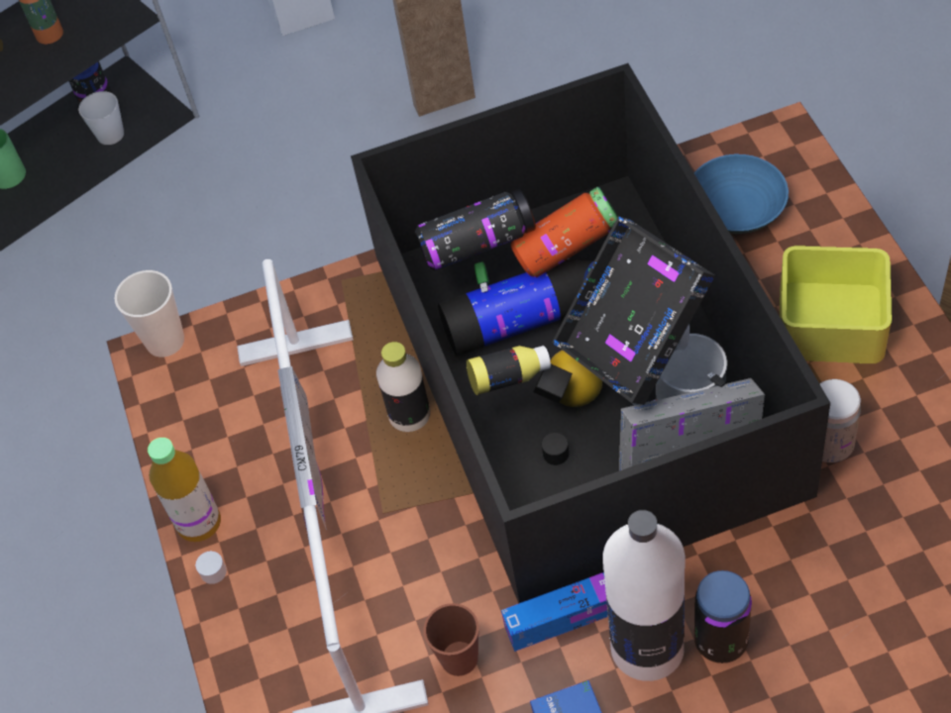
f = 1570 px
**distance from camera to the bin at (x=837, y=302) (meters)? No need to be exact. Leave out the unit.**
2.1

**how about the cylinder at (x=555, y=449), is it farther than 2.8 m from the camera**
no

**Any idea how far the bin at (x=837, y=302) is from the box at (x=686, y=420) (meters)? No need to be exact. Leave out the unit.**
0.4

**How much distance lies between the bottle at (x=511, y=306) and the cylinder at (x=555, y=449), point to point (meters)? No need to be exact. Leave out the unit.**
0.2

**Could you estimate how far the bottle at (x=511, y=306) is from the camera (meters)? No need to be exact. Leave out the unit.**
2.1

